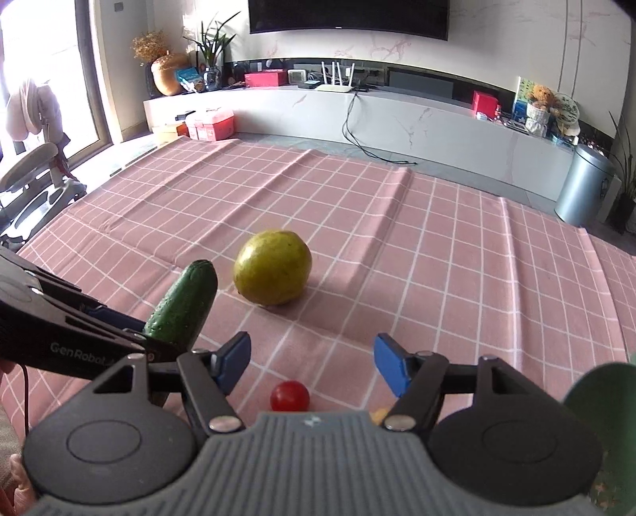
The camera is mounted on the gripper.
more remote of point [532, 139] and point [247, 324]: Point [532, 139]
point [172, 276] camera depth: 0.28m
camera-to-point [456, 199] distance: 0.39m
